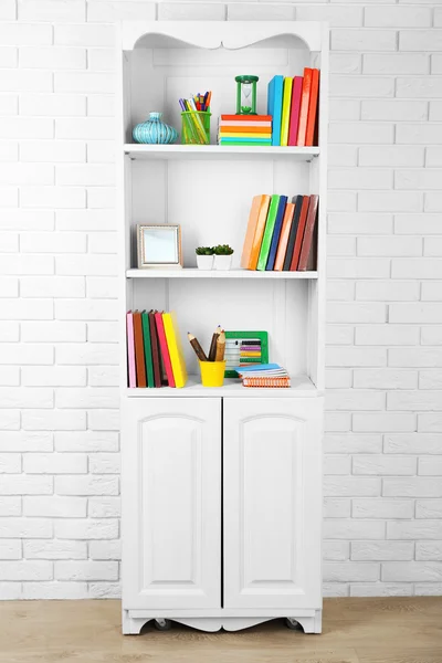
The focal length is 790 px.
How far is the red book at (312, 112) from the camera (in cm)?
256.1
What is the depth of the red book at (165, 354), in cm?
260.7
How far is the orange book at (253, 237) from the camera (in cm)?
263.5
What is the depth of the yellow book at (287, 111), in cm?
257.6
